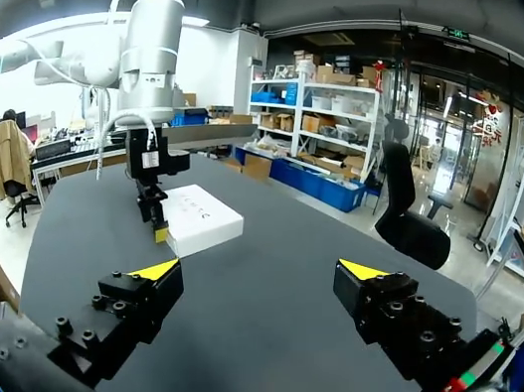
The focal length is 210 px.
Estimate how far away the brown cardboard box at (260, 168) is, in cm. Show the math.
True size ≈ 29.3 cm
Edge pixels: (245, 164), (270, 171)
Size in the image = sqrt((270 - 245)^2 + (171 - 164)^2) = 26 px
Depth = focal length * true size / size in the image = 210 * 29.3 / 26 = 236.7 cm
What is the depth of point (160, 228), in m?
0.312
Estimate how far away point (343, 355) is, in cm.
17.7
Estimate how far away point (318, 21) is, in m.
2.442
